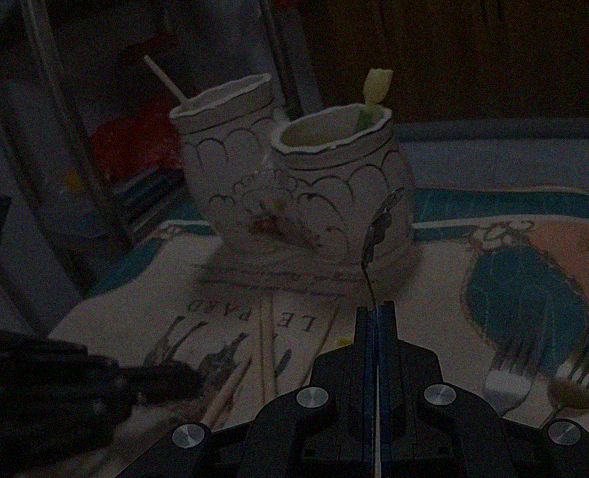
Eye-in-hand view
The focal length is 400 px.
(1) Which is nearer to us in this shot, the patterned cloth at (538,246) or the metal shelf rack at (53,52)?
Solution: The patterned cloth.
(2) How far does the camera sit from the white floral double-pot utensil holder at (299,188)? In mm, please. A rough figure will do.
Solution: 242 mm.
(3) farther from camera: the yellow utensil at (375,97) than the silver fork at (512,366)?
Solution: Yes.
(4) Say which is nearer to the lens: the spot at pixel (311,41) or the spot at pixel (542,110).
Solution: The spot at pixel (542,110).
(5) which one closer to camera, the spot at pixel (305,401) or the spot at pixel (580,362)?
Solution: The spot at pixel (305,401).
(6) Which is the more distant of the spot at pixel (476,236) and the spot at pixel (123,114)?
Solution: The spot at pixel (123,114).
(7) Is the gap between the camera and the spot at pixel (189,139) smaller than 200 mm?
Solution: No.
